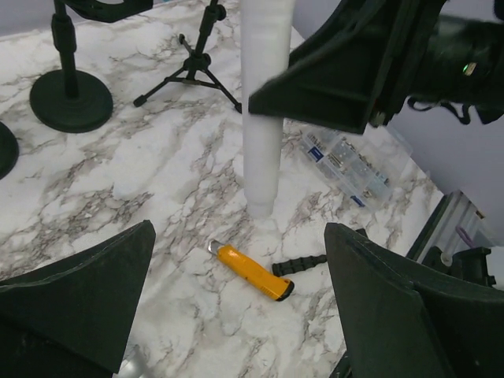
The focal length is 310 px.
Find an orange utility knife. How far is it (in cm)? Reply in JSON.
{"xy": [277, 287], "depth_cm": 45.3}
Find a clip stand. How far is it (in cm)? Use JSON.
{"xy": [198, 61], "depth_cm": 51.2}
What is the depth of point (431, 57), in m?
0.195
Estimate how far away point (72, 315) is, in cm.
8.1
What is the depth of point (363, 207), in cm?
62.0
